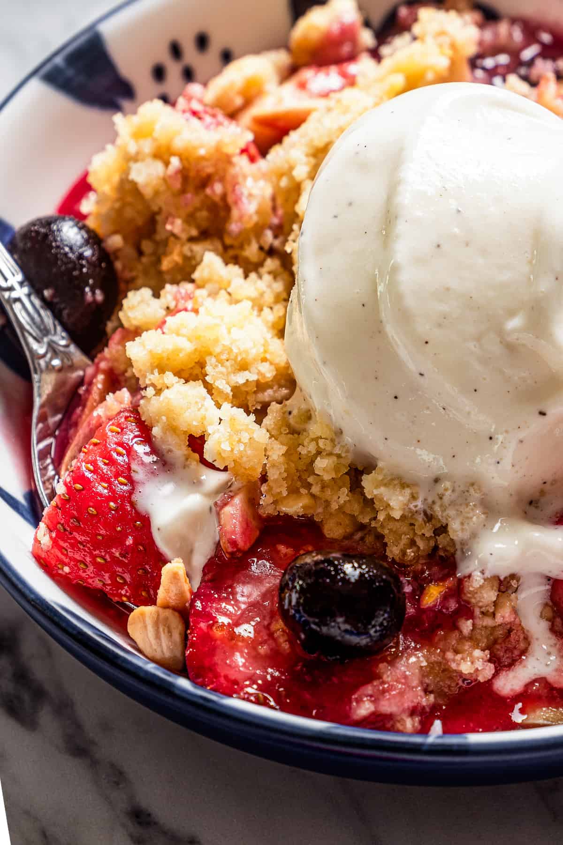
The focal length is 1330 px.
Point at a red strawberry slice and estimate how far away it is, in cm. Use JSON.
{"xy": [103, 518], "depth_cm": 20.1}
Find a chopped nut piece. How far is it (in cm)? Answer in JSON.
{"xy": [159, 635], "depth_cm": 19.5}
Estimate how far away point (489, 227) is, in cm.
18.8
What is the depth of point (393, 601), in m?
0.187
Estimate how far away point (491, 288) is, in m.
0.187
